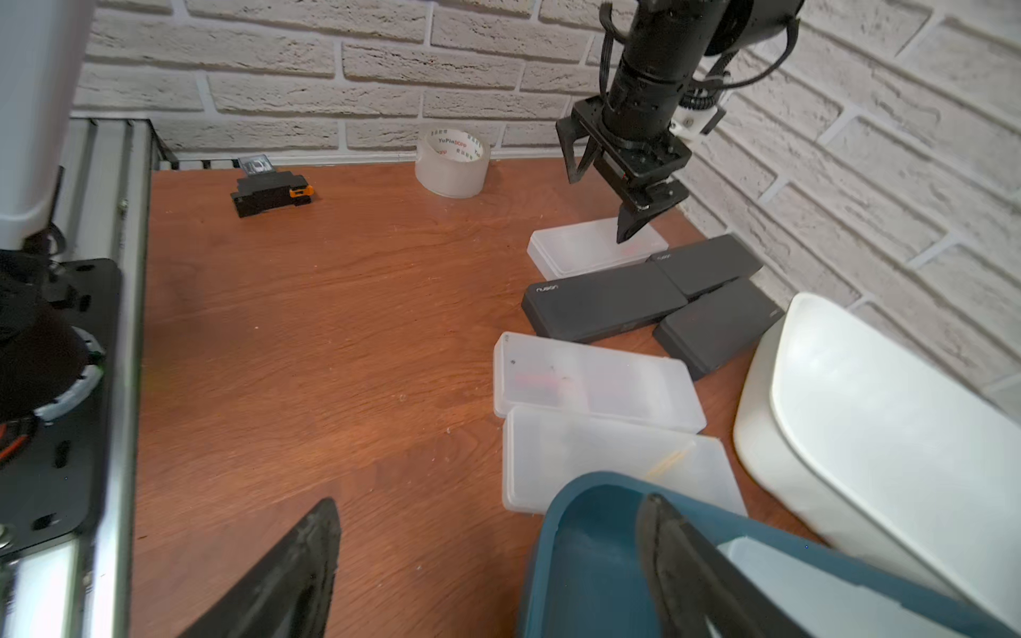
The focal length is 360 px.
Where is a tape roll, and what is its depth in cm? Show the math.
Pixel: (455, 180)
Edges: (416, 155), (486, 170)
Size in pixels = √((486 - 416)² + (170 - 155)²) = 72 px
True size ≈ 9.1 cm
Depth = focal length · true size / size in pixels = 360 · 9.1 / 72 = 45.5 cm
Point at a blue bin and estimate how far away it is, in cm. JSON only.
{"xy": [586, 596], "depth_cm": 23.8}
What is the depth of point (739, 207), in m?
0.568
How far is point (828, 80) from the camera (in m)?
0.458
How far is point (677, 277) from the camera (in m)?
0.445
